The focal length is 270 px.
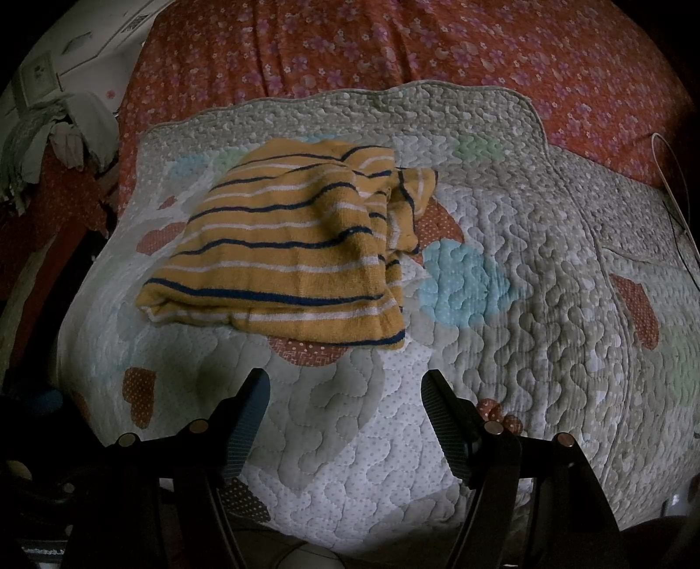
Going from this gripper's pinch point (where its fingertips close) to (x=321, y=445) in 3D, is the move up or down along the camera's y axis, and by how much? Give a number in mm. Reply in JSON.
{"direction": "down", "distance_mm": 57}

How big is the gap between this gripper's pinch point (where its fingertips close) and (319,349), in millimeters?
54

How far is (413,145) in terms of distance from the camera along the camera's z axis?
36.2cm

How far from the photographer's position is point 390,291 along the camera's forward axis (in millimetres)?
193

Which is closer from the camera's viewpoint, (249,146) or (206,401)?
(206,401)

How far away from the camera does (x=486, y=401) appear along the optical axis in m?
0.17

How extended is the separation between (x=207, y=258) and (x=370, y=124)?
35.8 centimetres

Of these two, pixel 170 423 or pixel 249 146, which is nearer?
pixel 170 423

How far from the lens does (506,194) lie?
0.25 metres

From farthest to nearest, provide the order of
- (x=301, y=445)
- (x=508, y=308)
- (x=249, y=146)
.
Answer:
1. (x=249, y=146)
2. (x=508, y=308)
3. (x=301, y=445)

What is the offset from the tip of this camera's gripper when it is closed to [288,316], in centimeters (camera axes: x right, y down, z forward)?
(-3.7, -2.6, 4.0)

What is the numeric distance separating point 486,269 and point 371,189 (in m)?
0.12

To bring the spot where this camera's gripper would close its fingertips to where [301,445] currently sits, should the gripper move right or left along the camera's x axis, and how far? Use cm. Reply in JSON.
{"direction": "left", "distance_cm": 2.9}

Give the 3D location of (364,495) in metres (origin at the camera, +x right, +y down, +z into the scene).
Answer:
(0.013, 0.131, 0.145)

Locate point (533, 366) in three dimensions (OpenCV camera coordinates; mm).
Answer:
(142, 50, 162)

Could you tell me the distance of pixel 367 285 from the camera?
0.469 ft

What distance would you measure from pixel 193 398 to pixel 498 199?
34.5 cm

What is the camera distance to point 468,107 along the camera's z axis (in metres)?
0.32

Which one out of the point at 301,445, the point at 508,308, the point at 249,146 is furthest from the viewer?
the point at 249,146

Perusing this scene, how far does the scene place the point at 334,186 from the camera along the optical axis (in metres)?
0.17

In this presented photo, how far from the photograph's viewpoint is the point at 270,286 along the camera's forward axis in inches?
6.17

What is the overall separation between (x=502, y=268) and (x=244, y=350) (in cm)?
22.5

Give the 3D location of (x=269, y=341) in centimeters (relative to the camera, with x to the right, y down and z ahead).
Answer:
(-5.3, 2.9, 18.2)

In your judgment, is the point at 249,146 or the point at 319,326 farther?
the point at 249,146

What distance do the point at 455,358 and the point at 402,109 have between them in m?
0.39

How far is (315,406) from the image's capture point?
0.17 m

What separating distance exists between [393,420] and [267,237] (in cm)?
15.3
